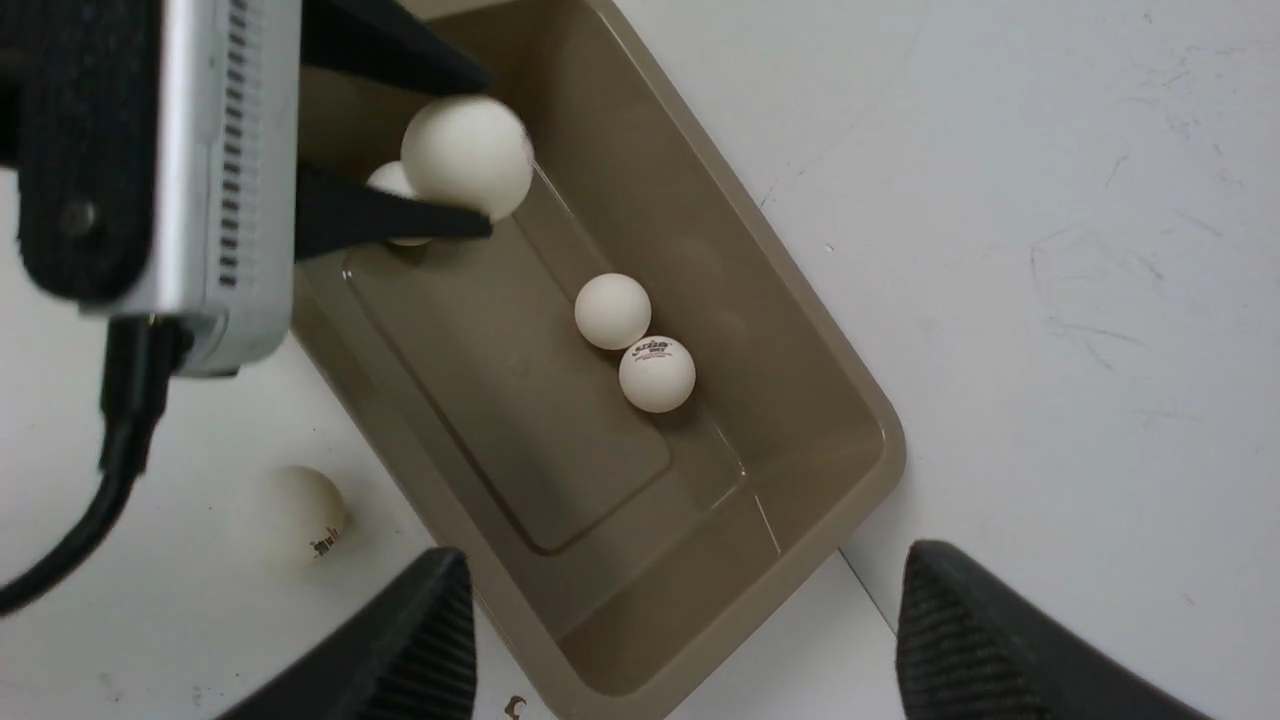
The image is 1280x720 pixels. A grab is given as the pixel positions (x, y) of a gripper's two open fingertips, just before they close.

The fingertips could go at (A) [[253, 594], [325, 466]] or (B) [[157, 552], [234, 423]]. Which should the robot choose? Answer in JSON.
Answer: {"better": "A", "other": "misses"}

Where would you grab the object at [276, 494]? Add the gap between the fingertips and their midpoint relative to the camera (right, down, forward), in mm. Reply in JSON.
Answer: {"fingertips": [[217, 485], [350, 561]], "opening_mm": 61, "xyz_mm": [-154, 61, 374]}

